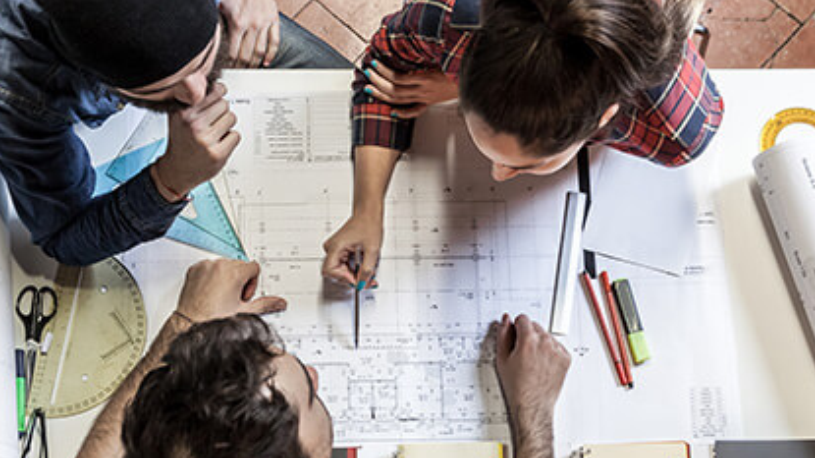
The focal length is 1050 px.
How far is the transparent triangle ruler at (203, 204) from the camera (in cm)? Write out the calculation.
Edge pixels: (103, 163), (247, 258)
Real span across the view ≈ 30.8 cm
Span in pixels = √((247 − 103)² + (258 − 163)²) = 173 px
Distance = focal length × real span ÷ span in pixels = 1050 × 30.8 ÷ 173 = 186.9 cm
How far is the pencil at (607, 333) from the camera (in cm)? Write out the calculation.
Edge pixels: (588, 266), (629, 389)
Real span across the view ≈ 22.5 cm
Span in pixels = √((629 − 588)² + (389 − 266)²) = 130 px
Distance = focal length × real span ÷ span in pixels = 1050 × 22.5 ÷ 130 = 181.7 cm
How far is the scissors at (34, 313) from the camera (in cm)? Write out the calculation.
Edge pixels: (36, 285), (36, 343)
Real span across the view ≈ 10.1 cm
Span in pixels = 343 − 285 = 58 px
Distance = focal length × real span ÷ span in pixels = 1050 × 10.1 ÷ 58 = 182.8 cm
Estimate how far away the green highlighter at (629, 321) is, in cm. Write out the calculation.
Edge pixels: (619, 279), (643, 365)
Real span across the view ≈ 15.4 cm
Span in pixels = √((643 − 619)² + (365 − 279)²) = 89 px
Distance = focal length × real span ÷ span in pixels = 1050 × 15.4 ÷ 89 = 181.7 cm
